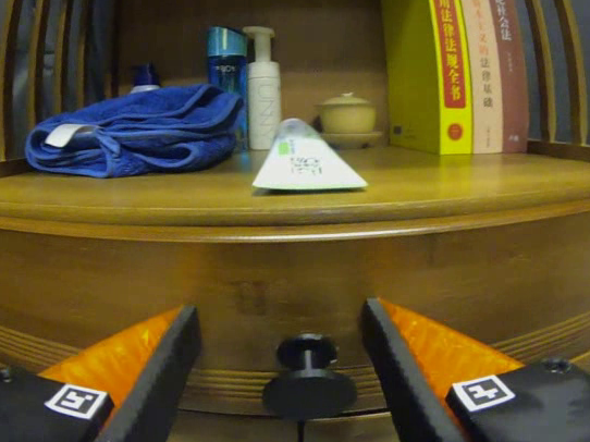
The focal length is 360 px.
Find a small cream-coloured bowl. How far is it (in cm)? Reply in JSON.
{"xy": [344, 110], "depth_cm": 44.0}
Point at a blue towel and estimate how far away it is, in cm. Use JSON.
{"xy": [166, 130], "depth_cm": 26.4}
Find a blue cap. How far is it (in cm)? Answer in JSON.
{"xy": [223, 39], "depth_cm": 43.9}
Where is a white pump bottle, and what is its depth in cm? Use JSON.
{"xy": [262, 72], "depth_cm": 47.1}
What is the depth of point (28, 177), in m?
0.27
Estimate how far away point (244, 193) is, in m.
0.19
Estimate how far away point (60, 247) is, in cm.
15.0
